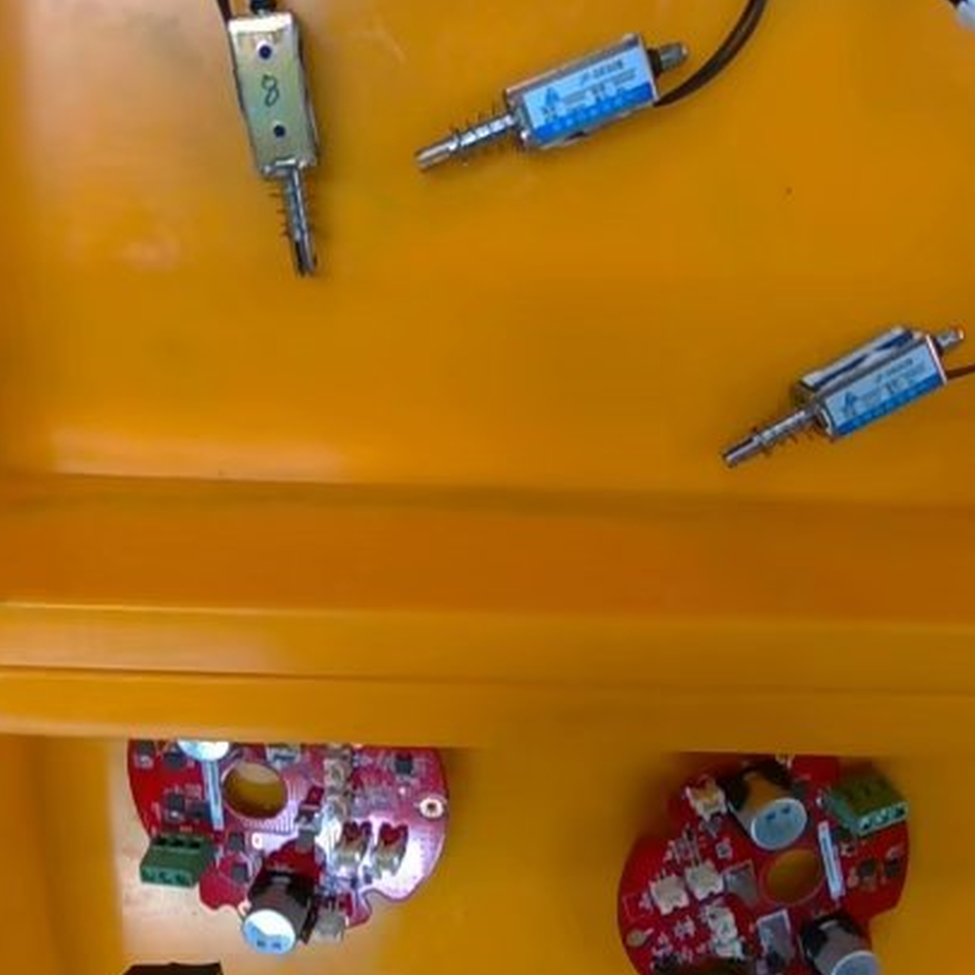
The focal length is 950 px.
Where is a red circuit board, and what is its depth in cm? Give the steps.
Position in the image: (325, 796)
Edge pixels: (148, 832), (444, 837)
Apparent size = sqrt((444 - 148)**2 + (837 - 832)**2) = 296 px
Physical size ~ 8.6 cm
Distance from the camera = focal length * physical size / apparent size = 950 * 8.6 / 296 = 27.6 cm
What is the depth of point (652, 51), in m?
0.198
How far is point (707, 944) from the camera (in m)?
0.277
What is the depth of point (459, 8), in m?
0.202
